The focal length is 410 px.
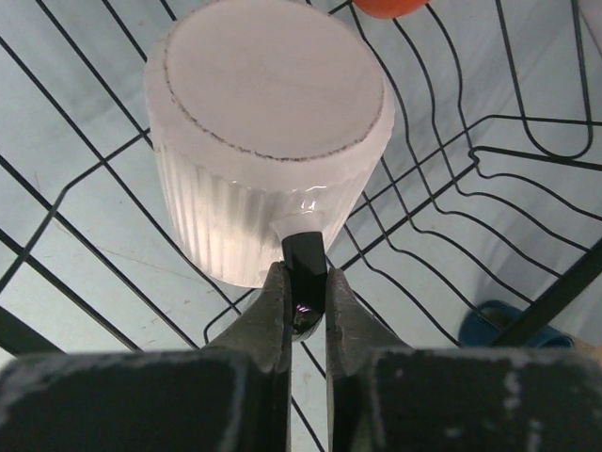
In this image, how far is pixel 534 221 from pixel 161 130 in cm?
43.0

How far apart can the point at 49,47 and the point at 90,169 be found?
0.070 metres

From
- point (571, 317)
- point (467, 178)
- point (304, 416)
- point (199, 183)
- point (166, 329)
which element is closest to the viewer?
point (304, 416)

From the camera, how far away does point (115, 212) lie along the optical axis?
27.1 cm

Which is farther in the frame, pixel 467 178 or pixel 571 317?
pixel 571 317

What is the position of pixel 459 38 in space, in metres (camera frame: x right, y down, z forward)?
(0.130, -0.154, 0.325)

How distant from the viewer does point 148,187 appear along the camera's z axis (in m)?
0.273

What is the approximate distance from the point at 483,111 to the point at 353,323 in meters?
0.338

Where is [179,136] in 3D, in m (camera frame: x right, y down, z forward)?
(-0.033, -0.024, 0.110)

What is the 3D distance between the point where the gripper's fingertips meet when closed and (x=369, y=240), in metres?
0.218

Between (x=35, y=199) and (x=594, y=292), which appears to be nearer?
(x=35, y=199)

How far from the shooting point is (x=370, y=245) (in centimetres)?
35.7

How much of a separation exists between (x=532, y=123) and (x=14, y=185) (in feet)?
1.422

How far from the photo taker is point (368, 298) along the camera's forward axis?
38.3 cm

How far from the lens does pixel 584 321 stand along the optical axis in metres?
0.559

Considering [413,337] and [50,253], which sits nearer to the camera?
[50,253]

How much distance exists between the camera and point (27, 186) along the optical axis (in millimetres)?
246

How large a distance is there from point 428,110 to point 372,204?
92mm

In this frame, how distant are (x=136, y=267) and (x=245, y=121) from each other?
0.685 ft

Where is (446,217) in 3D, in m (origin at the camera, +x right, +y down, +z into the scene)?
(0.142, -0.009, 0.387)

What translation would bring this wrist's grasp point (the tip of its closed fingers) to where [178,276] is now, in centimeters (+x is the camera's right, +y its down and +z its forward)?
(-9.6, 1.9, 15.3)

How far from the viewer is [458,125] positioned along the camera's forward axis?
354 millimetres

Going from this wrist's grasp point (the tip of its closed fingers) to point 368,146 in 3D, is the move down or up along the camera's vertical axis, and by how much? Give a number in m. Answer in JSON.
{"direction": "up", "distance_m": 0.042}

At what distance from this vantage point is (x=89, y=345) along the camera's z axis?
295 mm

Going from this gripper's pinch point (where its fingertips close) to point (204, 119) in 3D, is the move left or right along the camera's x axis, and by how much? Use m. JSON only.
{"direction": "left", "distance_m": 0.032}

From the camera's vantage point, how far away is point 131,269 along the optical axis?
0.942ft

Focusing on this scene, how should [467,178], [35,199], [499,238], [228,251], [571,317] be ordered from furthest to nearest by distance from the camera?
1. [571,317]
2. [499,238]
3. [467,178]
4. [35,199]
5. [228,251]
